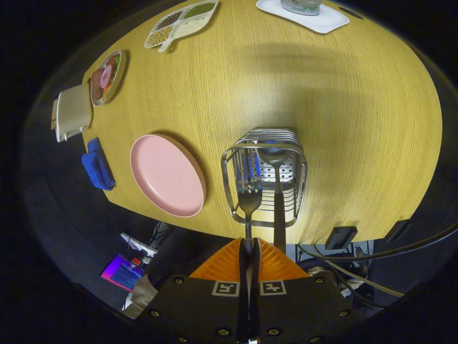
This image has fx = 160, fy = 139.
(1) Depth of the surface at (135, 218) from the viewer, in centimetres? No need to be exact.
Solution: The distance between the camera and the surface at (135, 218) comes out to 103 cm.
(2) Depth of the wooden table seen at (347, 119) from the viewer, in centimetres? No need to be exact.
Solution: The distance between the camera and the wooden table seen at (347, 119) comes out to 16 cm.
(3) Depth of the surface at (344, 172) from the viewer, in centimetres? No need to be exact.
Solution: The distance between the camera and the surface at (344, 172) comes out to 19 cm.
